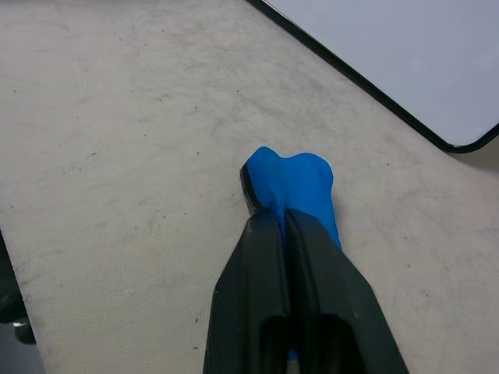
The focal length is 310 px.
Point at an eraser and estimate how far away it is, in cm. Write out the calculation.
Position in the image: (295, 185)
Edge pixels: (240, 174), (332, 203)
Apparent size = √((332 - 240)² + (203 - 174)²) = 96 px
Real size ≈ 3.7 cm
Depth = focal length · real size / apparent size = 310 · 3.7 / 96 = 11.9 cm
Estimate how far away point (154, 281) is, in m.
0.102
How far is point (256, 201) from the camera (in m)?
0.108
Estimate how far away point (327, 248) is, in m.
0.072
